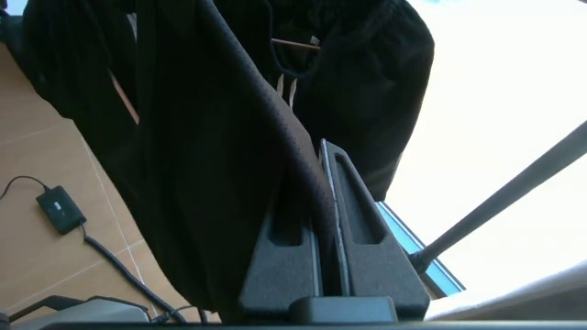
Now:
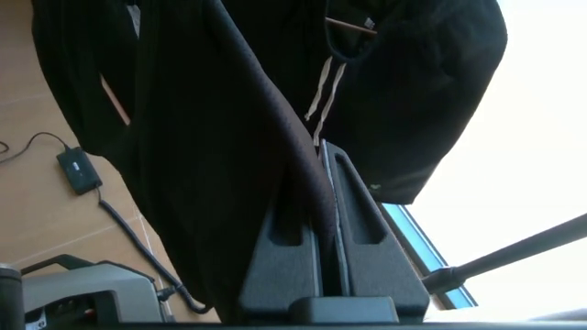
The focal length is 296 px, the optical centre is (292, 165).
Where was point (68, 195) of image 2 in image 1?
[51, 236]
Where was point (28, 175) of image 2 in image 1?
[8, 221]
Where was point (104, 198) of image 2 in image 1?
[89, 234]
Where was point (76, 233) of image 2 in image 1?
[63, 273]
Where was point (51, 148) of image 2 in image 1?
[30, 190]
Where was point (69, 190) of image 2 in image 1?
[52, 231]
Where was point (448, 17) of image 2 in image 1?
[379, 30]
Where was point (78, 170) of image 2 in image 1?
[60, 210]
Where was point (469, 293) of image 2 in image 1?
[456, 280]
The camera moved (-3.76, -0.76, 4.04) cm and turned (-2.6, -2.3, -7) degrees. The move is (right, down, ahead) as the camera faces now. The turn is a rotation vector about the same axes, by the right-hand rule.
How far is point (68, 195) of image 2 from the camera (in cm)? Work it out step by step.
Match in image 1: (51, 236)
Lens distortion: small
Corrected for the turn = (51, 236) rotated by (2.6, 2.3, 7) degrees = (66, 192)
Disparity in y = 192 - 195 = -3 px, too small to triangulate
Depth by eye ≈ 124.5 cm
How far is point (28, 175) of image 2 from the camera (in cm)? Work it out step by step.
Match in image 1: (8, 221)
Lens distortion: too large to triangulate
Depth by eye ≈ 126.5 cm
